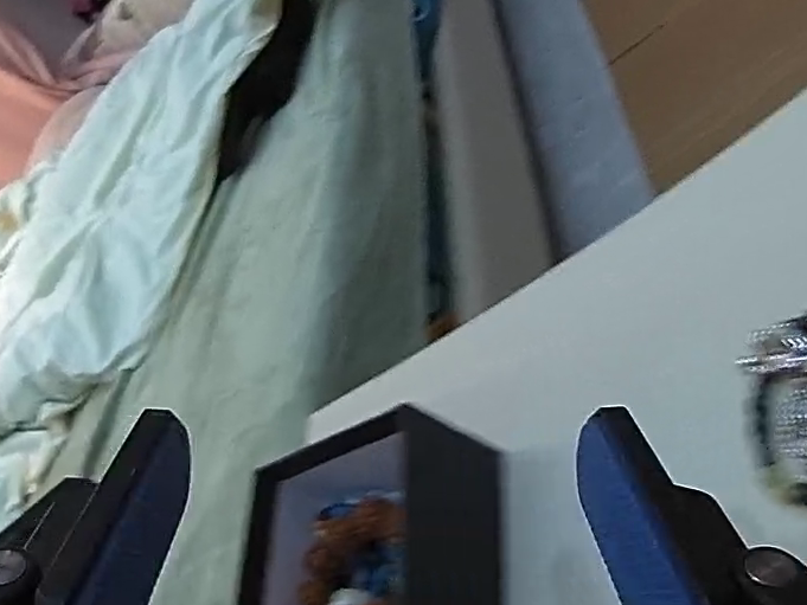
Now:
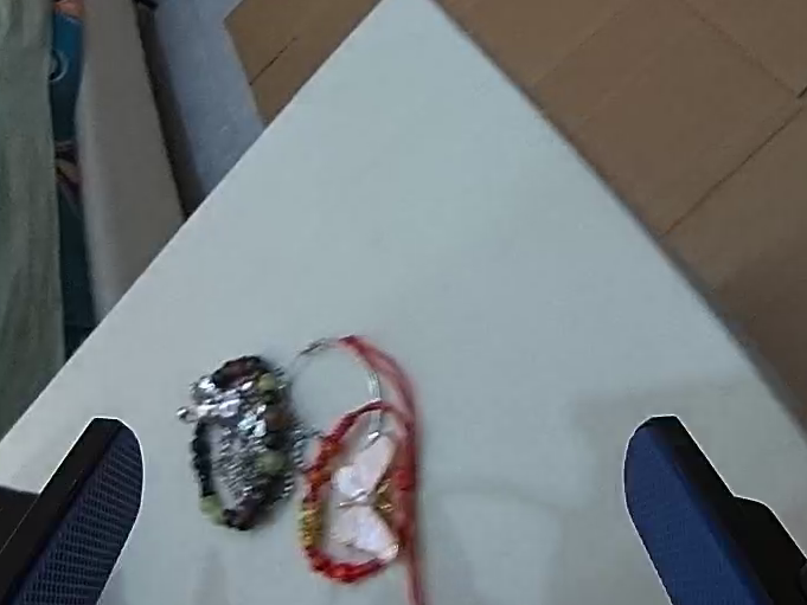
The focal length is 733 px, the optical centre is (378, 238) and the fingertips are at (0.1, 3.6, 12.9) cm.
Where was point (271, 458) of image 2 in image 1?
out of view
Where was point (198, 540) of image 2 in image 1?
[748, 517]
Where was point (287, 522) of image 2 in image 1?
out of view
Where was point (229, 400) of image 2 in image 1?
out of view
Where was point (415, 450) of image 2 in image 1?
out of view
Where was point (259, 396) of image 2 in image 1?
out of view
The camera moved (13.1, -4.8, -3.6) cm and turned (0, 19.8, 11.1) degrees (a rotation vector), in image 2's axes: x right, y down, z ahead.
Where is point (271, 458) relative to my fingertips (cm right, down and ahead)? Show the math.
Match in image 1: out of view, so can't triangulate
Estimated depth ~ 25.5 cm
Right of the camera ~ -3.9 cm
Down from the camera ~ 8.0 cm
From the fingertips = (right, down, depth) - fingertips = (-3.9, 8.0, 25.5) - (0.1, 3.6, 12.9) = (-4.0, 4.4, 12.6) cm
Between the fingers? no
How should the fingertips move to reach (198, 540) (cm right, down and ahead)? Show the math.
Match in image 1: (748, 517)
Lens distortion: too large to triangulate
Estimated depth ~ 27.4 cm
Right of the camera ~ -7.4 cm
Down from the camera ~ 12.3 cm
From the fingertips = (right, down, depth) - fingertips = (-7.4, 12.3, 27.4) - (0.1, 3.6, 12.9) = (-7.5, 8.7, 14.5) cm
Between the fingers? no
